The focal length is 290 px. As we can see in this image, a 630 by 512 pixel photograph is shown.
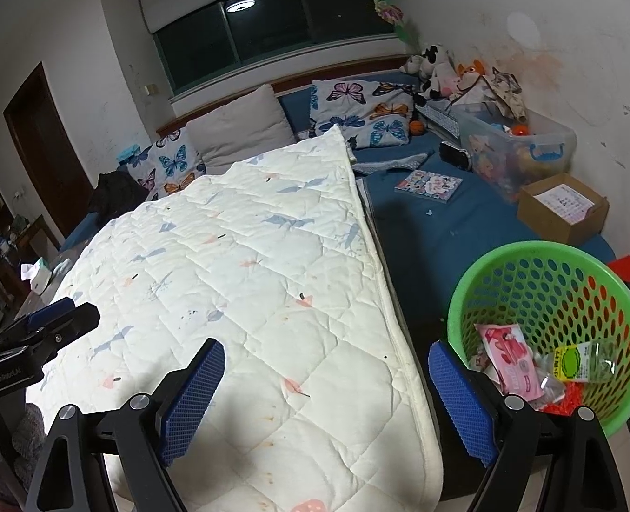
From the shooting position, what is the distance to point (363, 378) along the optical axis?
21.2cm

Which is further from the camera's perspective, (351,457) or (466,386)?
(351,457)

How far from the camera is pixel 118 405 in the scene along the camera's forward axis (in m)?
0.238

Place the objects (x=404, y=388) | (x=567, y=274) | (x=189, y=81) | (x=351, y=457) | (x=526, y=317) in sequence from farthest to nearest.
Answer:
1. (x=189, y=81)
2. (x=526, y=317)
3. (x=567, y=274)
4. (x=404, y=388)
5. (x=351, y=457)

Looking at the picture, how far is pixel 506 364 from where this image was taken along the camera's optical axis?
0.887 feet

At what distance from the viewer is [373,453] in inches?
6.41

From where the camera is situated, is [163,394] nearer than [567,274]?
Yes

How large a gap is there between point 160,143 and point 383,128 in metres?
1.398

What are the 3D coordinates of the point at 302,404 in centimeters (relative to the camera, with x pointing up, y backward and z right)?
(-11.9, -20.8, -1.1)

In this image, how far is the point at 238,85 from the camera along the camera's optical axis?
6.698ft

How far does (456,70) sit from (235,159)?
4.461 feet

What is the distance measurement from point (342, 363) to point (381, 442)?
76 mm

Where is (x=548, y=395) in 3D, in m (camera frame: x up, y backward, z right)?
(-0.207, -0.283, 0.349)

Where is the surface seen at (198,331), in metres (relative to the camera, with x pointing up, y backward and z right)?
(-0.084, -0.298, -0.132)

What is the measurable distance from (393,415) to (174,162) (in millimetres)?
1873

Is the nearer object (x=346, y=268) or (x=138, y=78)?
(x=346, y=268)

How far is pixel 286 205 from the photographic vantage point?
458mm

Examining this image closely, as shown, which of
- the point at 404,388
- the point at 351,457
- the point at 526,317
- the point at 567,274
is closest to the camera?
the point at 351,457

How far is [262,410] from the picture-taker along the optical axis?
0.211 meters

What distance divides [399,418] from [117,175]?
7.305 feet

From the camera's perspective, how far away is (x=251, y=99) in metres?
1.467

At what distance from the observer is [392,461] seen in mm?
155

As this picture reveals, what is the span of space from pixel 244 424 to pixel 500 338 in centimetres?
31.7
